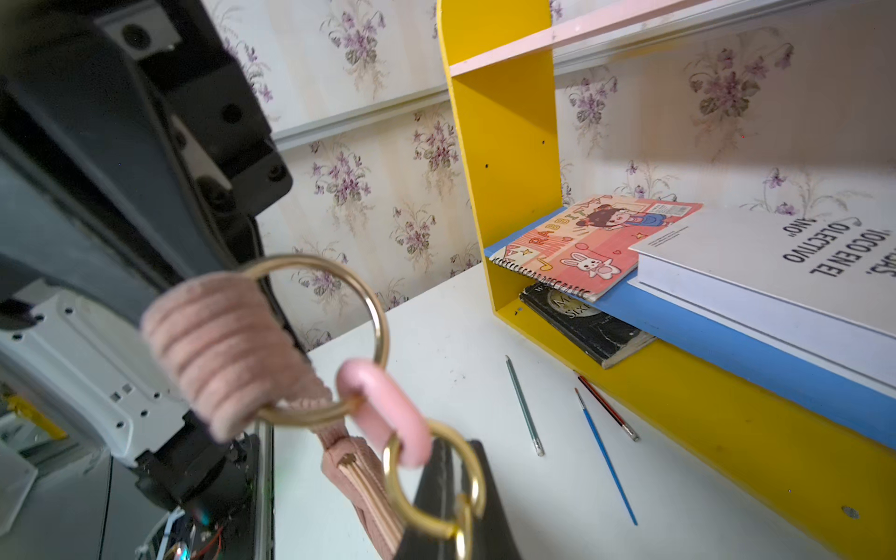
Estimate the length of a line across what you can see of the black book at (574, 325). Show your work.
Physical span ≈ 20.9 cm
Endpoints: (520, 299), (632, 353)
Apparent span = √((632 - 520)² + (353 - 299)²) = 124 px
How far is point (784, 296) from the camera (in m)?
0.256
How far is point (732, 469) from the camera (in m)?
0.319
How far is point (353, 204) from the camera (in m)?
0.692
